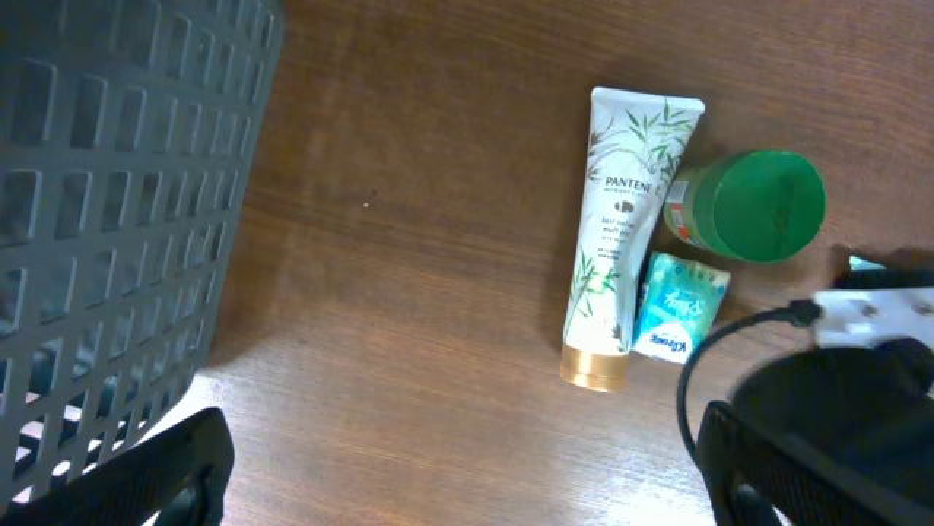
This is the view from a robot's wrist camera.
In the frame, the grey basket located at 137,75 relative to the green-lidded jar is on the left.
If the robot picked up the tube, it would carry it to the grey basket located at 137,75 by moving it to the left in the frame.
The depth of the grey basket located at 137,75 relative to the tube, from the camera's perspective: closer.
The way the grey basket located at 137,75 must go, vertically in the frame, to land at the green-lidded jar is down.
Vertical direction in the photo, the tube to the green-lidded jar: down.
